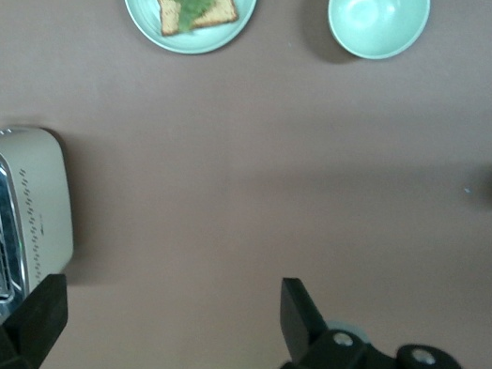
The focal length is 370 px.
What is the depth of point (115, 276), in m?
0.656
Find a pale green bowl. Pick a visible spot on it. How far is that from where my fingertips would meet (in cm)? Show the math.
Where the fingertips would meet: at (174, 297), depth ≈ 16.4 cm
Pale green bowl: at (378, 5), depth ≈ 53.3 cm
Ahead = object depth - fingertip depth = 53.3 - 16.4 = 36.9 cm
Right of the fingertips ≈ 27.9 cm
Down from the fingertips ≈ -29.1 cm
Straight-line distance = √(ahead² + right² + down²) = √(36.9² + 27.9² + (-29.1)²) = 54.7 cm
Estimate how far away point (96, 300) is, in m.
0.668
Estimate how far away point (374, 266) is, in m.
0.628
